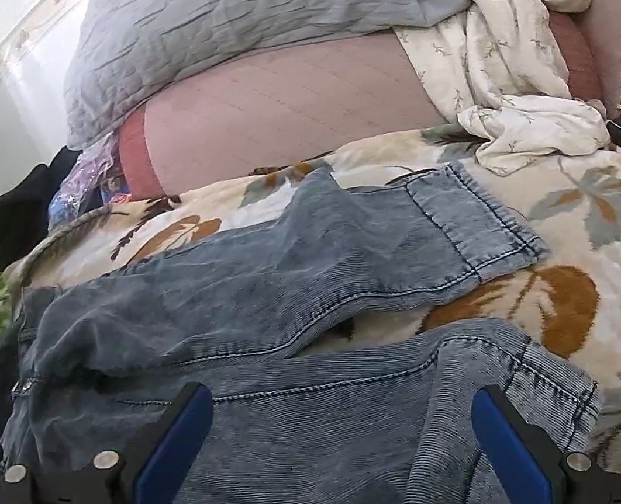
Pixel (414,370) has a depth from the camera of 19.8cm.
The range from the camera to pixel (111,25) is 44.0cm.
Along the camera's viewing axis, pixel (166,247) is 43.8cm out.
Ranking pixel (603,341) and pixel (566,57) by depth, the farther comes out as pixel (566,57).
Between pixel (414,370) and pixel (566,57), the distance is 48.3cm.
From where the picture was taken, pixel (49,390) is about 22.4cm away.
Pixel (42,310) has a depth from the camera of 38.0cm.
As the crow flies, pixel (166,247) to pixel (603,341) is 46.1cm.
